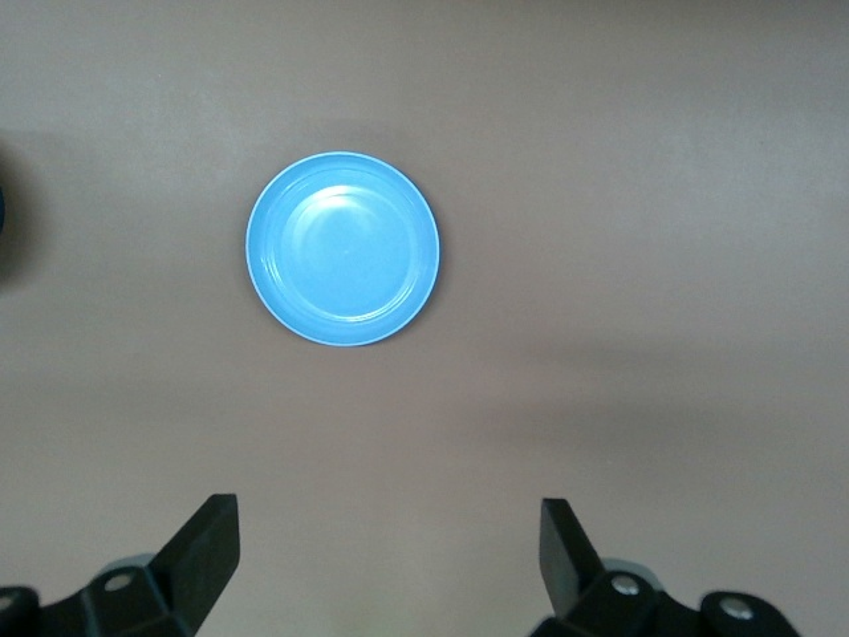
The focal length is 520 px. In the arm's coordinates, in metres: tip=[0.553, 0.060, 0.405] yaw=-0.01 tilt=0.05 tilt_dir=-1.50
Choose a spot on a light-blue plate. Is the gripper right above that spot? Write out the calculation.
Light-blue plate: pixel (342, 238)
Where the gripper would land: (412, 316)
Offset right in the image ≈ -0.072 m
Offset up in the image ≈ 0.082 m
Image right, in the arm's axes = (cos(yaw), sin(yaw)) = (cos(-0.01), sin(-0.01)) = (1.000, -0.010)
Image up, in the arm's axes = (-sin(yaw), cos(yaw)) = (0.010, 1.000)
Move = offset right * image right + offset up * image up = -0.072 * (1.000, -0.010) + 0.082 * (0.010, 1.000) = (-0.071, 0.083) m
Target = tip + move = (0.553, 0.060) + (-0.071, 0.083) = (0.482, 0.143) m
Distance to move = sqrt((-0.071)^2 + 0.083^2) = 0.109 m
Lined up (within 0.02 m)? 0.109 >= 0.02, so no
